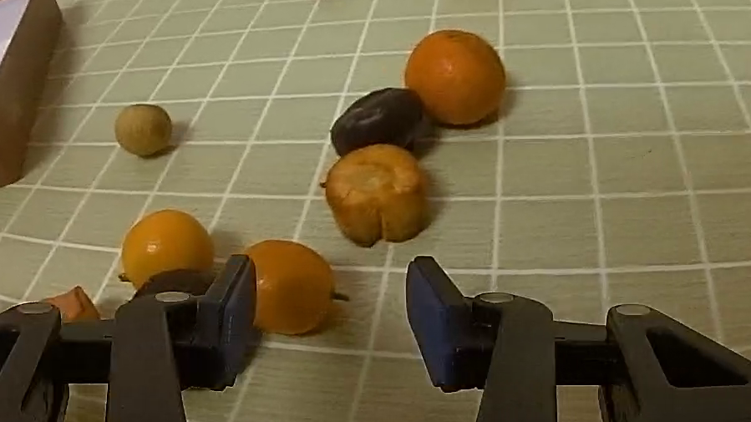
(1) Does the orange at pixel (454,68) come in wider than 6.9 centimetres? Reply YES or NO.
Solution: NO
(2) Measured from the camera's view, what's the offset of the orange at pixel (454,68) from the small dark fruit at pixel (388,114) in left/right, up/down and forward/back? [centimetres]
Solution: right by 2.7, up by 1.8 and forward by 0.8
